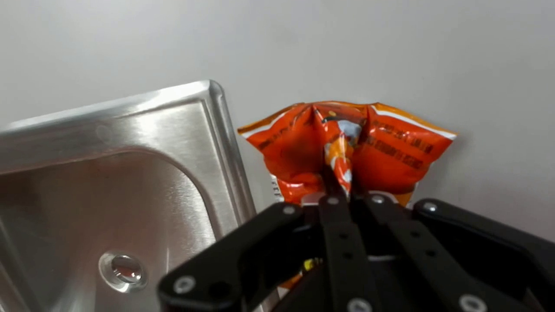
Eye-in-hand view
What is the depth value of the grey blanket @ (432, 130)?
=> grey blanket not found
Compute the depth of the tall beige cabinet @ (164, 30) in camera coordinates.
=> not in this picture
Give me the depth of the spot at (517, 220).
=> 0.188 m
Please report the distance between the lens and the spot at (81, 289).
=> 0.433 m
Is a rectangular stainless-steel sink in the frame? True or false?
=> true
